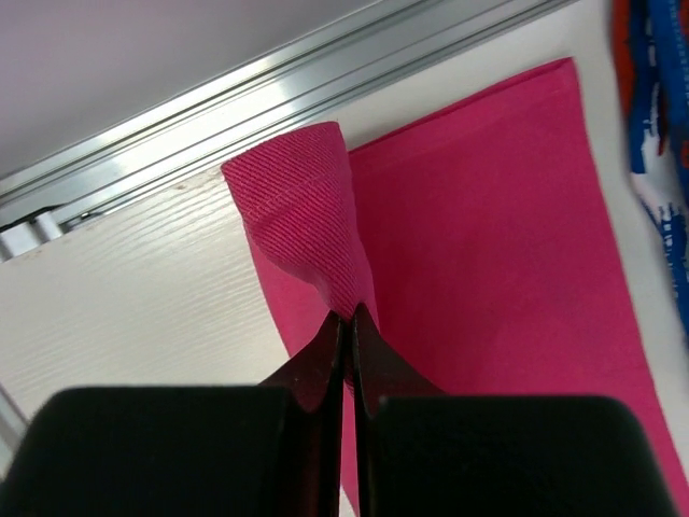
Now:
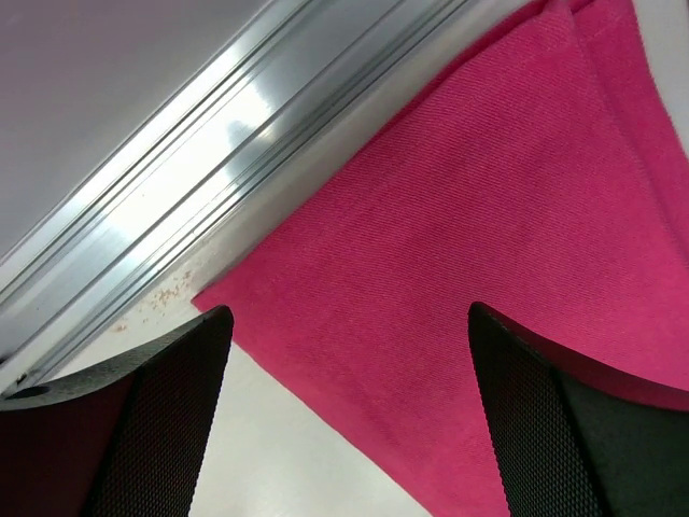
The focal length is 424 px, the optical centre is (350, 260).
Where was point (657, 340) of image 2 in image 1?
[563, 329]
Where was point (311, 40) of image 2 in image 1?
[371, 38]
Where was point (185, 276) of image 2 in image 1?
hidden
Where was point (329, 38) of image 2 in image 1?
[383, 40]
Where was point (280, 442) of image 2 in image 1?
[260, 319]
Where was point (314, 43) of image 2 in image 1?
[373, 40]
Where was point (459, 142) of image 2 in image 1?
[448, 129]
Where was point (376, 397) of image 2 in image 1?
hidden
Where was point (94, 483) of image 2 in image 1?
on the gripper
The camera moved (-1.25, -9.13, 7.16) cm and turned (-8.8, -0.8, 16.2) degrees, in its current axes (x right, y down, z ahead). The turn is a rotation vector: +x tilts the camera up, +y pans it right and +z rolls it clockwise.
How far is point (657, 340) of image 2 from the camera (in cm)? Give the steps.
In image 1: (563, 329)
Lens distortion: small
Corrected for the turn = (563, 329) rotated by (8.8, 0.8, -16.2) degrees = (572, 201)
Parallax in y = 201 - 340 = -139 px
Pixels from centre = 201 - 260 = -59 px
Depth = (focal length * move down - pixels from centre * move ahead) / parallax = (424 * (-9.13) - (-59) * 7.16) / (-139) = (-3871.12 - (-422.44)) / (-139) = -3448.68 / (-139) = 24.8 cm
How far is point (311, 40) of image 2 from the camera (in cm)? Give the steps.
In image 1: (371, 38)
Lens distortion: small
Corrected for the turn = (371, 38) rotated by (8.8, 0.8, -16.2) degrees = (300, -50)
Parallax in y = -50 - 40 = -90 px
Pixels from centre = -50 - 260 = -310 px
Depth = (focal length * move down - pixels from centre * move ahead) / parallax = (424 * (-9.13) - (-310) * 7.16) / (-90) = (-3871.12 - (-2219.6)) / (-90) = -1651.52 / (-90) = 18.4 cm
